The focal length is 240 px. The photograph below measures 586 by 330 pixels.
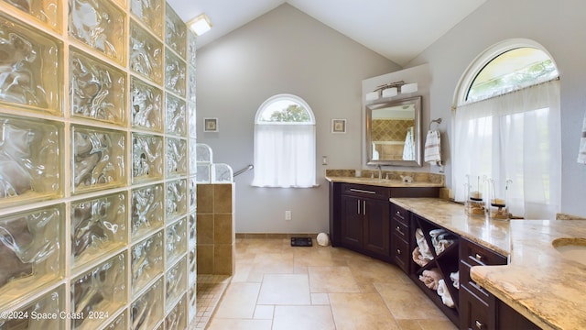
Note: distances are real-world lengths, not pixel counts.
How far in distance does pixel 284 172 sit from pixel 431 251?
2.07 m

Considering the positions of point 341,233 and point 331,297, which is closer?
point 331,297

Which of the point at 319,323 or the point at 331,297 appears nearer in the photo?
the point at 319,323

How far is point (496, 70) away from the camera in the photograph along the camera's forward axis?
2.07 metres

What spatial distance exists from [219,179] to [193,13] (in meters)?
1.86

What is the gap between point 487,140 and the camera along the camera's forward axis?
206cm

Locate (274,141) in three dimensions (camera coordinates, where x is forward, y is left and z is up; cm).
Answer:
(344, 27, 34)

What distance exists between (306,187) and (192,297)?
2.17 meters

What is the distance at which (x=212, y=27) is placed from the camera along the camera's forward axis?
124 inches

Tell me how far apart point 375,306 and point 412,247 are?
66 centimetres

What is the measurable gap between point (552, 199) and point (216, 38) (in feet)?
13.1

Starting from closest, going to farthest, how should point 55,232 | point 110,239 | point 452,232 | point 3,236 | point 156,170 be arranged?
point 3,236
point 55,232
point 110,239
point 156,170
point 452,232

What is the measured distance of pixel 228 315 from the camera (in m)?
1.81

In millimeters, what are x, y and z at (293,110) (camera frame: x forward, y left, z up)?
(3523, -7, 813)

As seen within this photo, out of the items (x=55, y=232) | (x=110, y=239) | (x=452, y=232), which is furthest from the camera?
(x=452, y=232)

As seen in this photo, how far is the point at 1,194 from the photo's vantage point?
0.59 m

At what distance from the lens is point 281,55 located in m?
3.48

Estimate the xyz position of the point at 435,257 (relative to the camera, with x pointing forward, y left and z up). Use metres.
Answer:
(1.89, -1.14, -0.74)

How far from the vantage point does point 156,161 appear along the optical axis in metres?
1.19

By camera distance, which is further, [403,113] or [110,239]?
[403,113]

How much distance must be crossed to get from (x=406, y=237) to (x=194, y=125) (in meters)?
2.14

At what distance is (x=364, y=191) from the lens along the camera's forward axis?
2824 mm

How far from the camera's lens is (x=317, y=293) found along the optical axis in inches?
82.4
